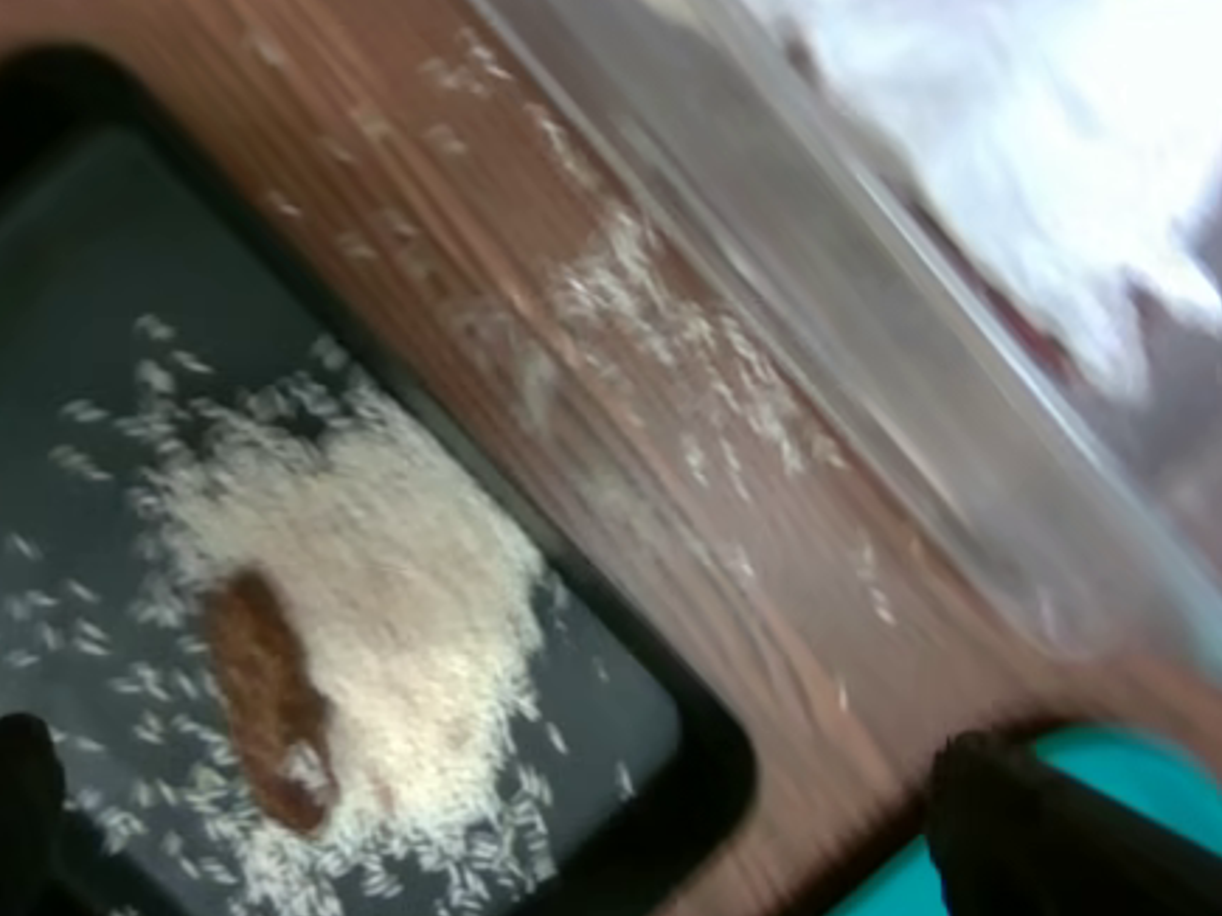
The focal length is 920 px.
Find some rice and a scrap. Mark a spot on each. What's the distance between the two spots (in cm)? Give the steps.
Rice: pixel (372, 568), depth ≈ 26.4 cm
Scrap: pixel (273, 701), depth ≈ 26.2 cm
Difference in the image plane ≈ 4.7 cm
Depth difference = 26.4 − 26.2 = 0.2 cm
Total distance = √(difference in the image plane² + depth difference²) = √(4.7² + 0.2²) = 4.7 cm
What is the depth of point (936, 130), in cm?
21.0
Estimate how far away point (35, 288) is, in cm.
25.4
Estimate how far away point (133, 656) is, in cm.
25.8
